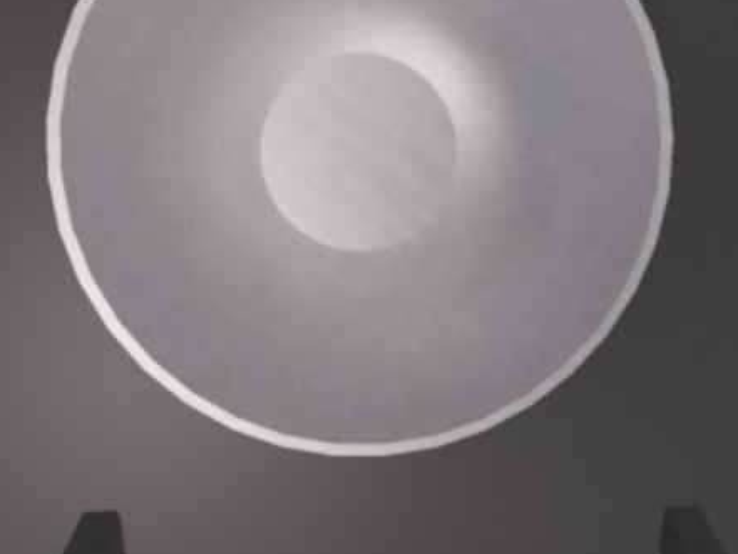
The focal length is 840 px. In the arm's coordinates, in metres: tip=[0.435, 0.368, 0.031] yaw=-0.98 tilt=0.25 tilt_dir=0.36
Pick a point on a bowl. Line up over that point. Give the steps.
Bowl: at (358, 146)
Going straight down, the gripper lands at: (366, 359)
Error right in the image ≈ -0.001 m
Error up in the image ≈ 0.065 m
Image right, in the arm's axes = (cos(yaw), sin(yaw)) = (cos(-0.98), sin(-0.98)) = (0.557, -0.830)
Image up, in the arm's axes = (-sin(yaw), cos(yaw)) = (0.830, 0.557)
Move = error right · image right + error up · image up = -0.001 · (0.557, -0.830) + 0.065 · (0.830, 0.557) = (0.053, 0.037) m
Target = tip + move = (0.435, 0.368) + (0.053, 0.037) = (0.488, 0.405) m
Length of the move = √(0.053² + 0.037²) = 0.065 m
Already lined up (within 0.02 m)? 0.065 ≥ 0.02, so no
